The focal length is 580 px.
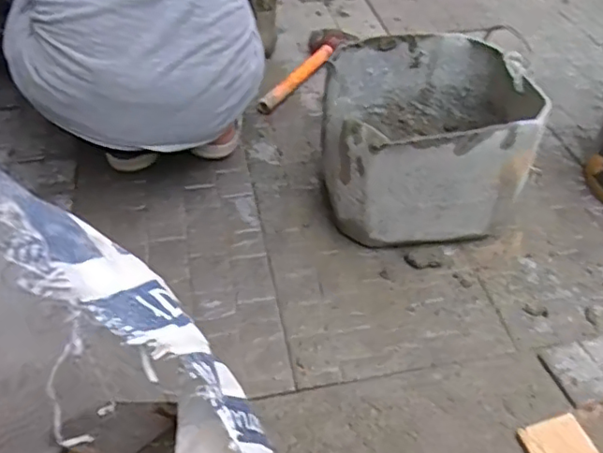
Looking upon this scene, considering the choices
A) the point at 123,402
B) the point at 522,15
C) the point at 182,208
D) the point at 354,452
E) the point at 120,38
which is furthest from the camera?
the point at 522,15

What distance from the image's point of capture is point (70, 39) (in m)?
0.760

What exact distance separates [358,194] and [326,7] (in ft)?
2.869

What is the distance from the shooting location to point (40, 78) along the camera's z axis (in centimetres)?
79.5

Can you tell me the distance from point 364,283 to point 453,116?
1.159 feet

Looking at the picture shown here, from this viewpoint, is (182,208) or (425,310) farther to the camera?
(182,208)

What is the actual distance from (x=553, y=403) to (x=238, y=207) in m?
0.543

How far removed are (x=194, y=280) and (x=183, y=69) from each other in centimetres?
29.8

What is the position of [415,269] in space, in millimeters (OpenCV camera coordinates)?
(167, 63, 855)

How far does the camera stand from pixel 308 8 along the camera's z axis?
58.31 inches

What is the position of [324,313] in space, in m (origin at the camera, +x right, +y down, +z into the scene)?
(0.032, 0.121, 0.813)

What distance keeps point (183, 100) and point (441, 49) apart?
414 mm

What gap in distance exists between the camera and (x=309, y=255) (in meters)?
0.886

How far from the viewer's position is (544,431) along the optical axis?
674 millimetres

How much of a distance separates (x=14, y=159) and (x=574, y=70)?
116.6 centimetres

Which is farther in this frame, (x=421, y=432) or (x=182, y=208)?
(x=182, y=208)

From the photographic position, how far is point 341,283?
0.847 m

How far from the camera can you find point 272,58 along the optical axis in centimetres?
130.9

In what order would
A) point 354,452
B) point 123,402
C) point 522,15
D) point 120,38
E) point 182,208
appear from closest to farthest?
point 123,402
point 354,452
point 120,38
point 182,208
point 522,15

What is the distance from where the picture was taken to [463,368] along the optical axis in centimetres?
74.6

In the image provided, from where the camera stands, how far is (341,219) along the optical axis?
0.864 m

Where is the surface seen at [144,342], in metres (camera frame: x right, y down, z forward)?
(-0.082, 0.060, 0.302)

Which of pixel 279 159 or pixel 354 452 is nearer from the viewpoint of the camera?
pixel 354 452
